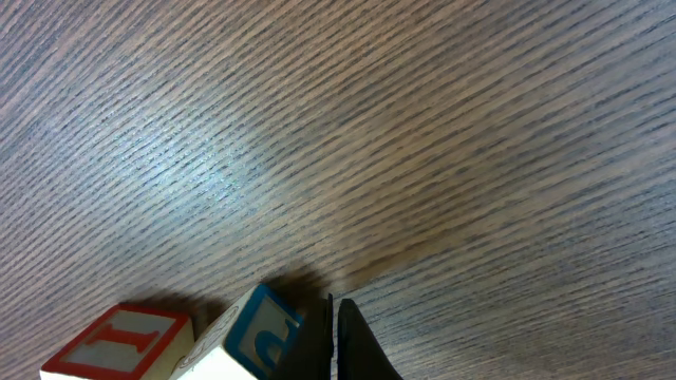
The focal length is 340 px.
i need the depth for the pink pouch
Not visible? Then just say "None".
None
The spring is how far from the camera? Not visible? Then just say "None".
None
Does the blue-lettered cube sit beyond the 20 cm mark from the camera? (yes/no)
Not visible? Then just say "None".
no
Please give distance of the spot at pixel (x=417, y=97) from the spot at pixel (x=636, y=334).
~9.2 cm
